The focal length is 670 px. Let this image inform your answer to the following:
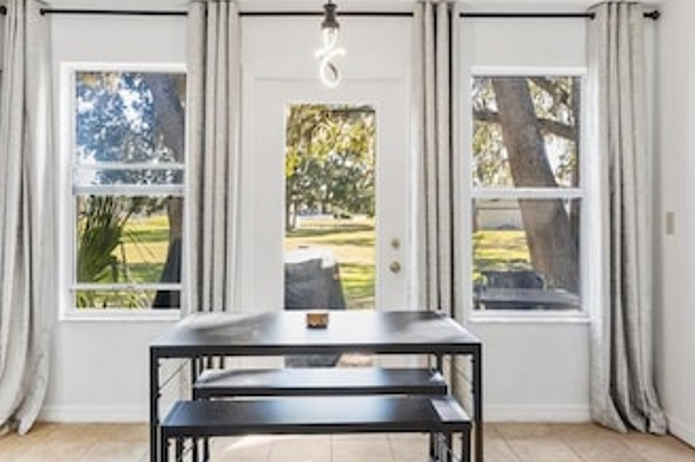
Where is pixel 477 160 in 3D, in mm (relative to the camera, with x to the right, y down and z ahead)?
(796, -438, 4104)

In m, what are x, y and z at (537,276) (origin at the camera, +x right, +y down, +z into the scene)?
(1.17, 0.28, 4.15)

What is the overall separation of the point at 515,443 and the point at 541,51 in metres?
2.27

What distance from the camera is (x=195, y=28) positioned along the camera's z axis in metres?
3.82

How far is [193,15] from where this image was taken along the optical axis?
3.82m

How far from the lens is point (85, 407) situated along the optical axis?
393 centimetres

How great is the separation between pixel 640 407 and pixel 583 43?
7.11 feet

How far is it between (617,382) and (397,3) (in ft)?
8.38

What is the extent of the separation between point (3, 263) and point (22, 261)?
10 centimetres

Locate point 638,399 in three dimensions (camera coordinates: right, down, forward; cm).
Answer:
(169, 98, 392)

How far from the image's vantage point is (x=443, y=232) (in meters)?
3.87

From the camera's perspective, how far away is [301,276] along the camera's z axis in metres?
4.07

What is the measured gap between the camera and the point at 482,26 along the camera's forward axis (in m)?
3.98

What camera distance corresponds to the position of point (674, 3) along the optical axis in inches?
149

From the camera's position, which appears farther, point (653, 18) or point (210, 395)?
point (653, 18)

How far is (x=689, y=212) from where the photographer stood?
3.68 meters

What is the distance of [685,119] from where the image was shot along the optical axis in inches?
146

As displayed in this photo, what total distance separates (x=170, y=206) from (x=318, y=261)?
3.19ft

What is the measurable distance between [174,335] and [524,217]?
7.90 ft
